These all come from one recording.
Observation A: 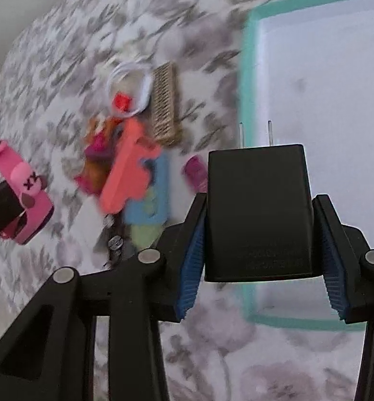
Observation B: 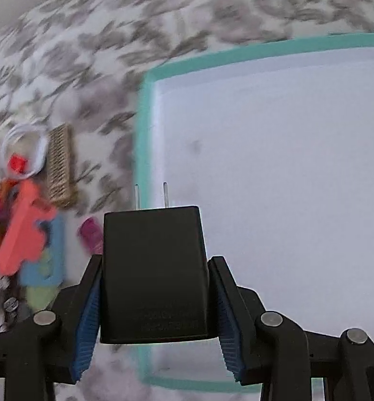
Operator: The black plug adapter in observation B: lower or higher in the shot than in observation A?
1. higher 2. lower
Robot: 2
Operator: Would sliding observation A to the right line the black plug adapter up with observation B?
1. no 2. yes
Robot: 1
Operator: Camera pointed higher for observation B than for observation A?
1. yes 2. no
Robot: 1
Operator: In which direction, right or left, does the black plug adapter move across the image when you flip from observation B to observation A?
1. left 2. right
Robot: 2
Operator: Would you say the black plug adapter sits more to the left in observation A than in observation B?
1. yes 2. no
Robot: 2
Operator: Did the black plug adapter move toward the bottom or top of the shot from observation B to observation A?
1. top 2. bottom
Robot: 1
